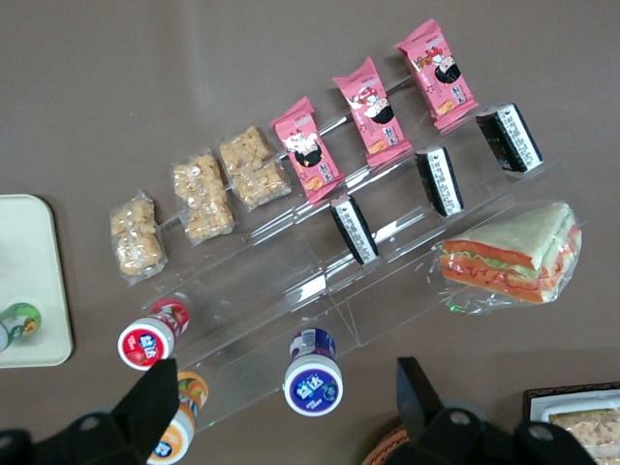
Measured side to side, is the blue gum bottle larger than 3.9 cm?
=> Yes.
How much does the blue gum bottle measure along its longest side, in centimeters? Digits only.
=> 9.2
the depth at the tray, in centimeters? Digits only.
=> 55.5
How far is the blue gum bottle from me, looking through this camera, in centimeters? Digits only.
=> 34.0
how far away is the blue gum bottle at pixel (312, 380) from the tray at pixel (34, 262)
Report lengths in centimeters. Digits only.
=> 47.9
